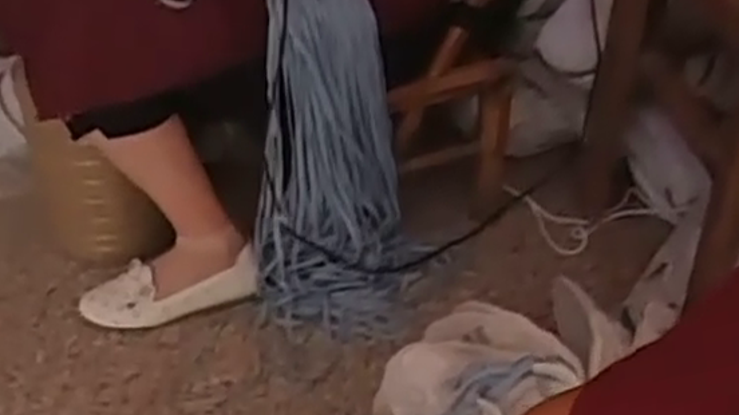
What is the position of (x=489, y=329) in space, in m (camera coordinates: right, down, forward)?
(0.123, 0.127, 1.018)

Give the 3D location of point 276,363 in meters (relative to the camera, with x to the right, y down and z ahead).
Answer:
(-0.112, 0.187, 1.160)

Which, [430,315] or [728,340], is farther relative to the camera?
[430,315]

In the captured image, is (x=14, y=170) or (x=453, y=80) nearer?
(x=453, y=80)

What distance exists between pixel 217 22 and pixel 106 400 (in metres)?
0.45

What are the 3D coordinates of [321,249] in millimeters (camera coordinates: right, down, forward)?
(-60, 53, 1214)

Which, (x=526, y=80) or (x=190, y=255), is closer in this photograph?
(x=190, y=255)

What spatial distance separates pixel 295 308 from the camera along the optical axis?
1210mm

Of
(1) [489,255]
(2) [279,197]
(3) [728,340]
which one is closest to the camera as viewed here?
(3) [728,340]

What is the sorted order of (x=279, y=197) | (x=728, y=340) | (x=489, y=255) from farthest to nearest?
(x=489, y=255), (x=279, y=197), (x=728, y=340)

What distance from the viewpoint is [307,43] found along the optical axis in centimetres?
109.1

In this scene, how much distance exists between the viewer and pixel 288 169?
1.15 metres

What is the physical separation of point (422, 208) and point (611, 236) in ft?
0.82

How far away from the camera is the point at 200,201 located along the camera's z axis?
1167 millimetres

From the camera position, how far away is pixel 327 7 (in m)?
1.08

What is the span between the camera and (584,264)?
1.28 m

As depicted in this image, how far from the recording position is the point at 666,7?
1.19m

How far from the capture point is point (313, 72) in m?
1.11

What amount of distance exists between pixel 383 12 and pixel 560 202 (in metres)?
0.40

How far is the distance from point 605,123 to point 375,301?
385 mm

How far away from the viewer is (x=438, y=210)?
131.2cm

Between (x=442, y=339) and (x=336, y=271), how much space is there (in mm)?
217

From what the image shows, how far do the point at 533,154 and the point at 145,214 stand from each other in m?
0.56
